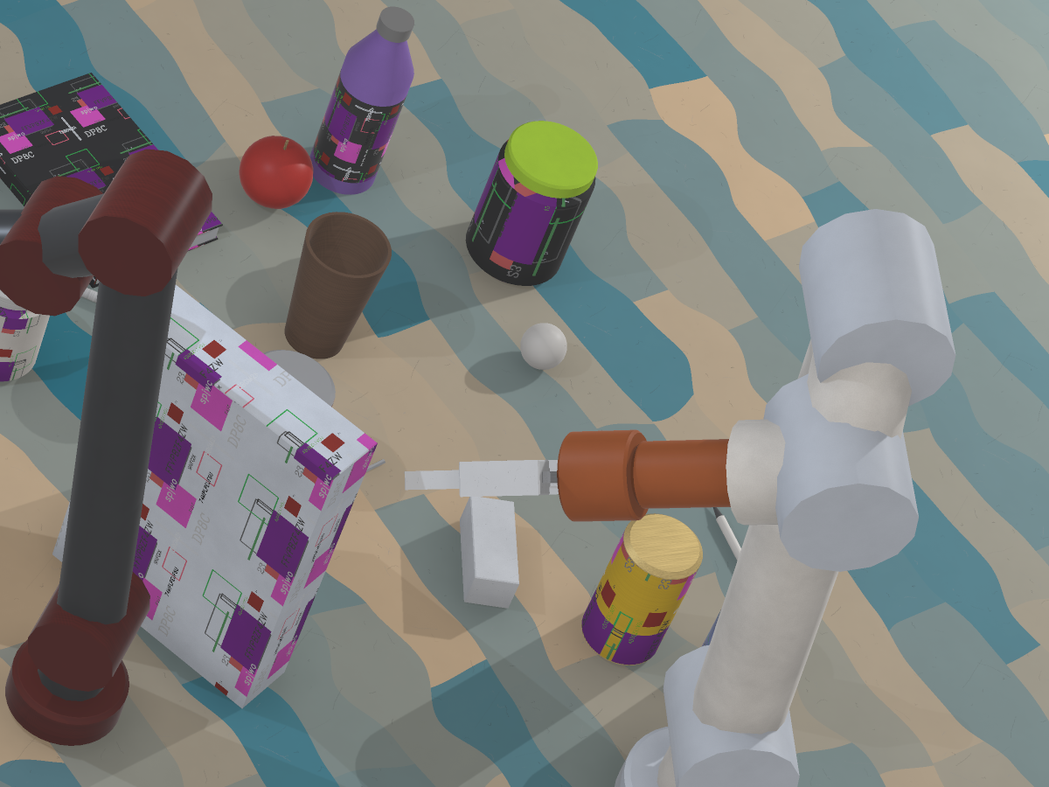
Are the camera and the ball located at (543, 346) separated by more than 2.4 metres?
yep
Which has the larger depth value, the spot at (501, 493) or the jar located at (532, 203)? Reply in plain English.
It would be the jar located at (532, 203).
Tell me the distance from the viewpoint to the box located at (238, 504). [m] Reply in plain English.
Roughly 3.13 metres.
Range to the bottle located at (364, 106)? [m] Reply in plain English.
Its depth is about 3.57 metres.
How far away from the viewer does the spot at (159, 627) sit? [m] Reply in plain English.
3.26 metres from the camera.
How far is it from the box located at (238, 504) over to the jar located at (532, 203)? [m] Reply in plain English.
I'd say 0.54 metres.
Please determine how far apart the spot at (501, 493) and the ball located at (543, 346) are. [m] Reply in plain English.
Roughly 0.66 metres in a straight line.
please estimate depth for the spot at (415, 316)
[m] Reply in plain English.
3.58 metres.
